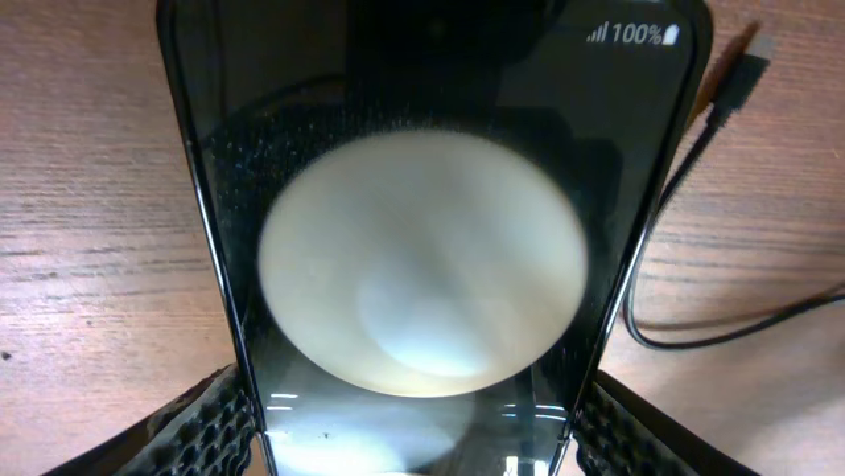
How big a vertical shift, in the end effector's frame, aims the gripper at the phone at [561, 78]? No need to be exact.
66mm up
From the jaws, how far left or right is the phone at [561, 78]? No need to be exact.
20mm right
